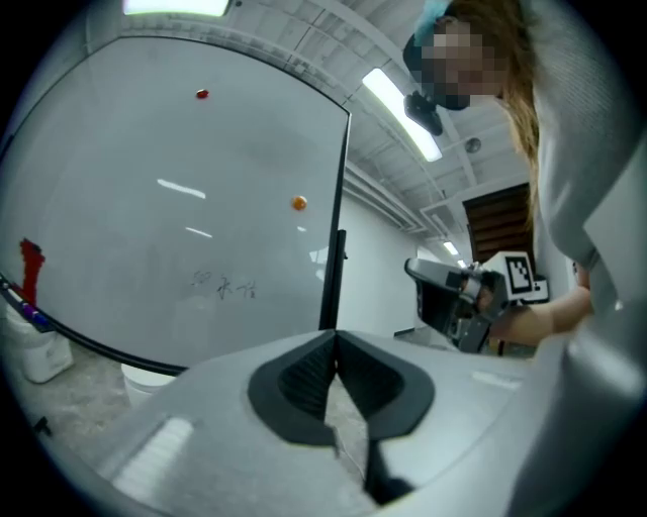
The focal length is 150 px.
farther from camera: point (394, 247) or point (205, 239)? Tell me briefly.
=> From the camera's viewpoint, the farther of point (394, 247) and point (205, 239) is point (394, 247).
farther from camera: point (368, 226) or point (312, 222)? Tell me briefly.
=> From the camera's viewpoint, the farther of point (368, 226) and point (312, 222) is point (368, 226).
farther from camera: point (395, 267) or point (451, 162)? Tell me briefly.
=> From the camera's viewpoint, the farther of point (395, 267) and point (451, 162) is point (395, 267).
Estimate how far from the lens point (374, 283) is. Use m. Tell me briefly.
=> The distance from the camera to point (374, 283) is 2.29 meters.
